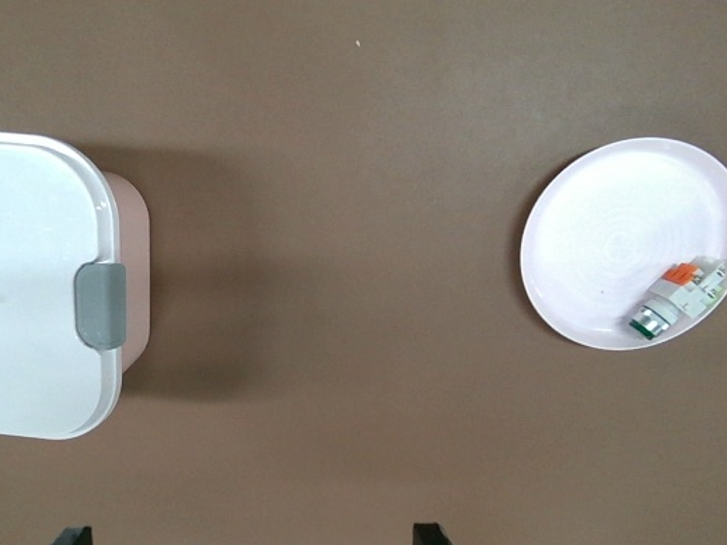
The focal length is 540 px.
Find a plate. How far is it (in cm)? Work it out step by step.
Location: (642, 206)
Edge pixels: (627, 140), (627, 349)
Apparent size = 349 - 140 = 209 px
Physical size: about 18.4 cm
Depth = focal length * physical size / apparent size = 540 * 18.4 / 209 = 47.5 cm
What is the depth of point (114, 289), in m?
0.402
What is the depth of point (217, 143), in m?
0.513
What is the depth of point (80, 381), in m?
0.424
